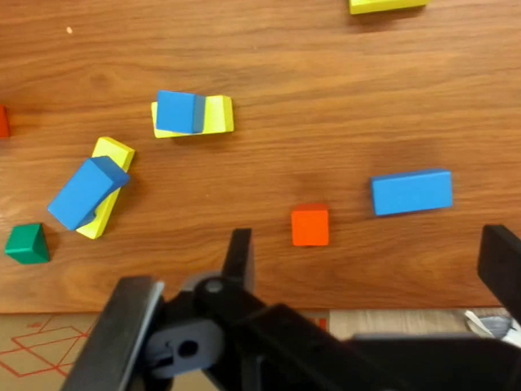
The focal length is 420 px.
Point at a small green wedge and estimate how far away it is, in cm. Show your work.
Location: (27, 244)
Edge pixels: (24, 225), (27, 264)
Size in the image = √((27 − 24)² + (264 − 225)²) = 39 px
Real size ≈ 3.7 cm
Distance = focal length × real size ÷ size in the image = 420 × 3.7 ÷ 39 = 39.8 cm
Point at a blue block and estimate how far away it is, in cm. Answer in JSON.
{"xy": [178, 111], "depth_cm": 30.8}
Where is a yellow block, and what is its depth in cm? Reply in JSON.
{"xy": [219, 115], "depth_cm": 33.1}
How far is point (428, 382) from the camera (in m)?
0.085
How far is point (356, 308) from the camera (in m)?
0.387
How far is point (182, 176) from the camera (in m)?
0.375
